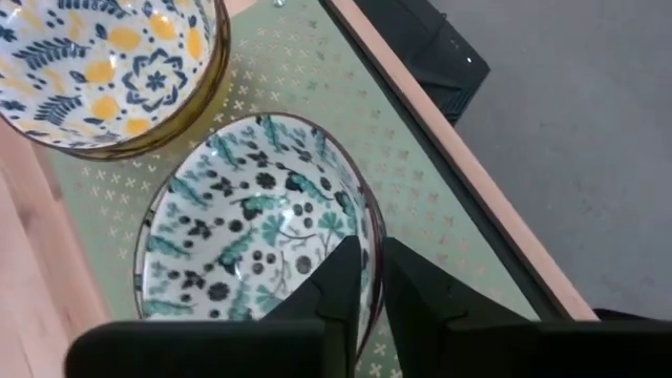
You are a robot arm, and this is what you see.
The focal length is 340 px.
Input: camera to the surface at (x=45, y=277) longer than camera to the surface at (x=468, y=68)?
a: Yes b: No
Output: b
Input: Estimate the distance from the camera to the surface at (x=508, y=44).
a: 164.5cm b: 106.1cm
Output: b
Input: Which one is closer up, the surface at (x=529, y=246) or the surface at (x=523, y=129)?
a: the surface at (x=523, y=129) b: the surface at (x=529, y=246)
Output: b
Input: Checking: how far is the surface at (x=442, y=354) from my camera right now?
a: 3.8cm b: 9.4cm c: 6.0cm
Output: c
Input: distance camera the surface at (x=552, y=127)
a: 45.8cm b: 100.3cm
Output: b
